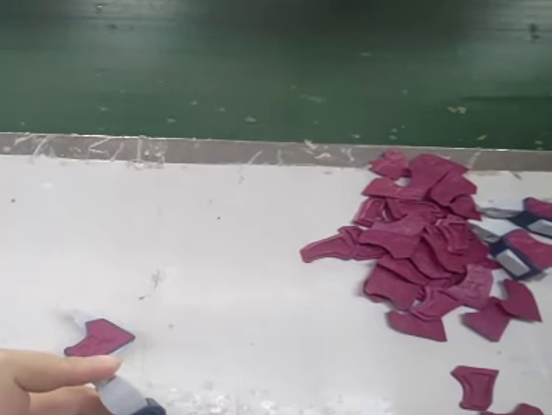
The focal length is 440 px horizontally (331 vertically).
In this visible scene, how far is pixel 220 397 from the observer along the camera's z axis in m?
0.237

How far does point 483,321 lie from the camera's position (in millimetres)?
327

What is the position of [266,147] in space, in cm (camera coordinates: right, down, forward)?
(-1.1, -5.6, 38.2)

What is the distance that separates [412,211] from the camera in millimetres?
363

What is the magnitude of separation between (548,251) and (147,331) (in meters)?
0.248

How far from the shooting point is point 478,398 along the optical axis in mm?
290

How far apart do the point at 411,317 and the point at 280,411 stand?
11.2 centimetres

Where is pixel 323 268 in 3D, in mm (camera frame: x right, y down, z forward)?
(29, 52, 318)

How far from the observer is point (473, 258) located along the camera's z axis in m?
0.350

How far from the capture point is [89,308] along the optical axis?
24.5cm

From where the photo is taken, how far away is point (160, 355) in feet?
0.789

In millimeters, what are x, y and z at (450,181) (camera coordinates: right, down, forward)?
(106, -15, 388)

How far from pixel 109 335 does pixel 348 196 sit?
21.5 centimetres

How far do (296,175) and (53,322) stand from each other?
8.69 inches

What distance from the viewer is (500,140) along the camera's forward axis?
1.511 ft

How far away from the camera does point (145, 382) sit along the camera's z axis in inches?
8.91
